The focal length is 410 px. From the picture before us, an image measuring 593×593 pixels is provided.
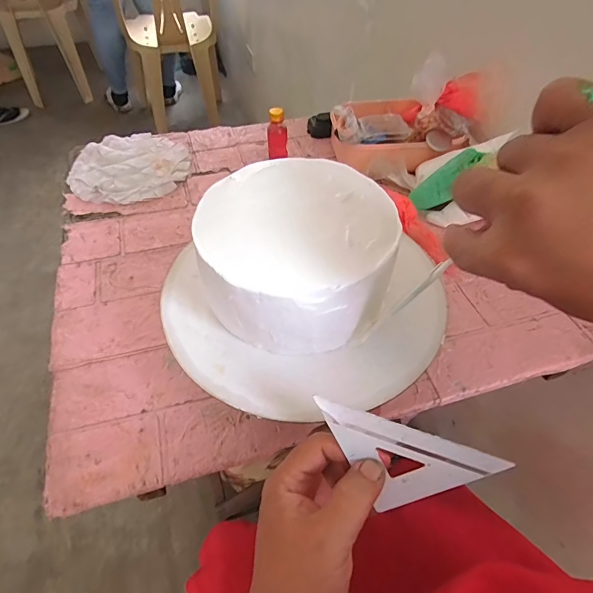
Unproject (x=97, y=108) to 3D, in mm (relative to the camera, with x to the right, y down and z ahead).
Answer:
(-1046, -988, 2131)

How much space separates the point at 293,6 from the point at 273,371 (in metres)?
1.401

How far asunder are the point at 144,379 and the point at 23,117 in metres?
2.304

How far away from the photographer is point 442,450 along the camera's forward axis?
0.776ft

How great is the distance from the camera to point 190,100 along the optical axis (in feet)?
7.644

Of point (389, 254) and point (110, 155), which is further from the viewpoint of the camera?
point (110, 155)

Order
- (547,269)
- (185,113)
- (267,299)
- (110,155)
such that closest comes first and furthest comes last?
(547,269)
(267,299)
(110,155)
(185,113)

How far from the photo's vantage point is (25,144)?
1872 mm

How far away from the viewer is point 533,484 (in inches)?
27.61

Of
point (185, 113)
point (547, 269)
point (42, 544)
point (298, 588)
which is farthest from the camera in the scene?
point (185, 113)

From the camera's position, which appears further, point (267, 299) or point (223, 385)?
point (223, 385)

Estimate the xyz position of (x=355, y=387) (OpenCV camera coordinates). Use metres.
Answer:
(0.043, 0.067, 0.300)

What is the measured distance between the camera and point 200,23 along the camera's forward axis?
188.2 cm

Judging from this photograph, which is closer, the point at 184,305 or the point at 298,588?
the point at 298,588

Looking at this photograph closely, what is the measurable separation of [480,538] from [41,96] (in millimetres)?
2634

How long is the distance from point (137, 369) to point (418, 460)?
299mm

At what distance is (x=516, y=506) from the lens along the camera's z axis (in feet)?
2.455

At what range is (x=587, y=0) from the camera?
1.714 ft

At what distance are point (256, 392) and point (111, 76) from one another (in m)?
2.311

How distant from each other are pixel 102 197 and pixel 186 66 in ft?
7.780

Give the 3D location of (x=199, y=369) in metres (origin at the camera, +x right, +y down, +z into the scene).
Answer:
(-0.074, 0.056, 0.309)

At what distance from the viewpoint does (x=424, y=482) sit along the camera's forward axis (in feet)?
0.793

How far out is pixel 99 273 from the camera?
506 millimetres
